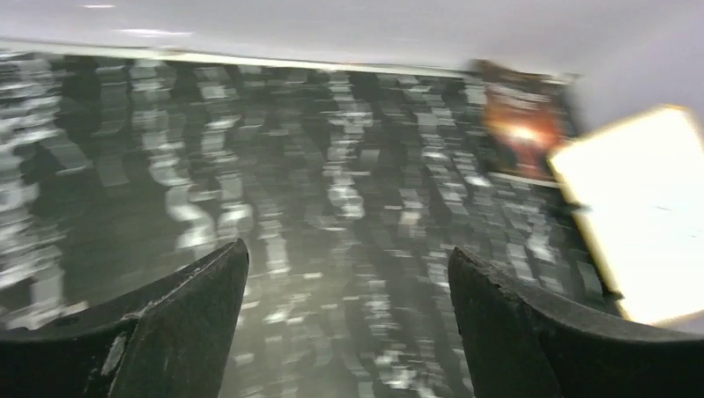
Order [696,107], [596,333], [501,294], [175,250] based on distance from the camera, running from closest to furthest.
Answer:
[596,333]
[501,294]
[175,250]
[696,107]

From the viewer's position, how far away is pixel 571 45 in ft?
2.102

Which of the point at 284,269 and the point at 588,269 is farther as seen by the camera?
the point at 588,269

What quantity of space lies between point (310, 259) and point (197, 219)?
0.118m

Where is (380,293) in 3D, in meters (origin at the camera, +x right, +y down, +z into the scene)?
(0.031, 0.105, 0.421)

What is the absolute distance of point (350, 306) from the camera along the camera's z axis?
0.401 meters

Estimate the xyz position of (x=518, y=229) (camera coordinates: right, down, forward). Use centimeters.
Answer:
(24.1, 4.4, 54.9)

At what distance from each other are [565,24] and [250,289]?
1.927 feet

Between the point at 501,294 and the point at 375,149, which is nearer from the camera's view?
the point at 501,294

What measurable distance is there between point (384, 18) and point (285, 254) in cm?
30.8

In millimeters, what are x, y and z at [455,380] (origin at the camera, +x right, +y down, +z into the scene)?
(117, 207, 427)

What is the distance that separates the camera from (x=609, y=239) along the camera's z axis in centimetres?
57.4

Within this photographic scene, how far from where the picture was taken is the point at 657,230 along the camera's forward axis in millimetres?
566

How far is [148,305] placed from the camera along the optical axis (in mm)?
84

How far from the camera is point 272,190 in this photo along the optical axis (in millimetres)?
404

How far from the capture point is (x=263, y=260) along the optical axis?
1.235 ft

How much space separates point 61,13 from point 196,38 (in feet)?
0.387

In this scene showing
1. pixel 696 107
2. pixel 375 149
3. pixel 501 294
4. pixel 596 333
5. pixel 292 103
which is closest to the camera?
pixel 596 333

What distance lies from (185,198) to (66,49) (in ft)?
0.591

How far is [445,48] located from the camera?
0.561 meters

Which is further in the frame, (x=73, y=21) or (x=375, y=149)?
(x=375, y=149)

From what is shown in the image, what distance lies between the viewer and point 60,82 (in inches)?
13.66

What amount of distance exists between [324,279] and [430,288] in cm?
13.5
